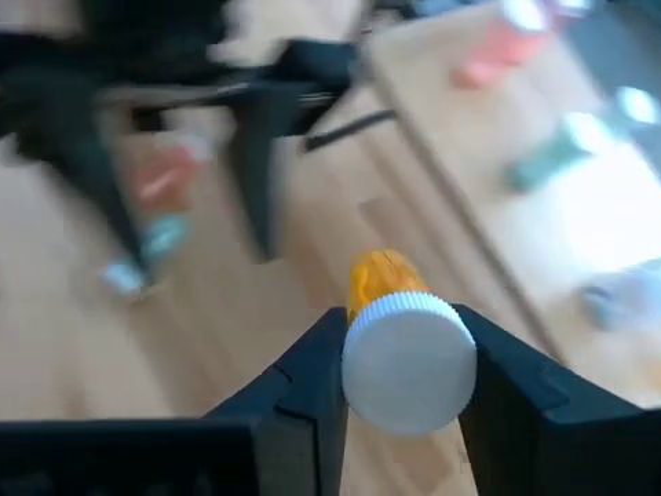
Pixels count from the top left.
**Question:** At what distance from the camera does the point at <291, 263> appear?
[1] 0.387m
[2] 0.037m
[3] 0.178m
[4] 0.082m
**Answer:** [1] 0.387m

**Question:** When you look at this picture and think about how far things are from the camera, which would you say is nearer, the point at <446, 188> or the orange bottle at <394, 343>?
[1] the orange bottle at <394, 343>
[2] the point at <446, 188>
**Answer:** [1] the orange bottle at <394, 343>

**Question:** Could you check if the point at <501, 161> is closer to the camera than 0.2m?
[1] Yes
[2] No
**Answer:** [2] No

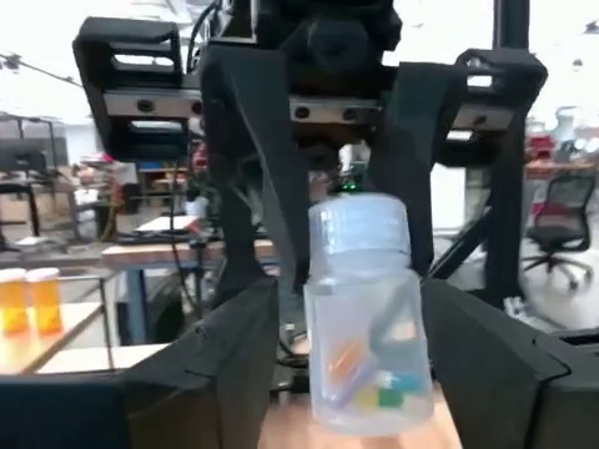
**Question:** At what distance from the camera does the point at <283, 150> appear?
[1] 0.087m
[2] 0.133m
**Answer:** [2] 0.133m

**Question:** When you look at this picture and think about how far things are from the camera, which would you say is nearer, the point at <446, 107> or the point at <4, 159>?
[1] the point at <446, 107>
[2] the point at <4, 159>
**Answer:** [1] the point at <446, 107>

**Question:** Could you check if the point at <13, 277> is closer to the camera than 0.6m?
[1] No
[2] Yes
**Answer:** [2] Yes

